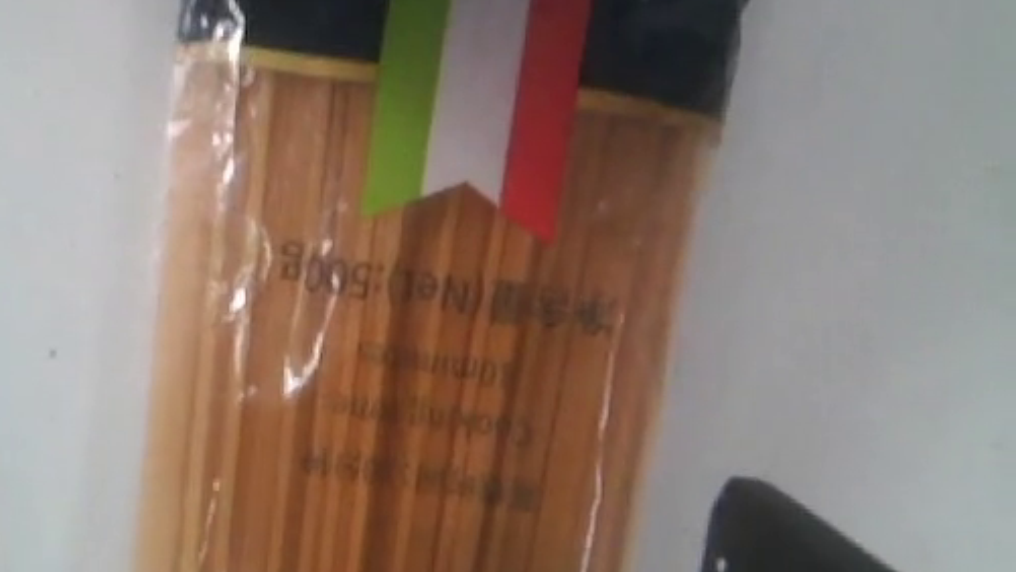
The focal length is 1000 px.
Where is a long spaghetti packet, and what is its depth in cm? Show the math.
Position in the image: (451, 104)
Opposite edges: (159, 337), (660, 389)
Apparent span = sqrt((660 - 159)^2 + (389 - 337)^2) = 504 px
Physical span: about 8.0 cm
Depth = focal length * physical span / apparent span = 1000 * 8.0 / 504 = 15.9 cm
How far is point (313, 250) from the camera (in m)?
0.15
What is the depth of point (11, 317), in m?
0.17
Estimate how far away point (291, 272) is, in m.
0.15
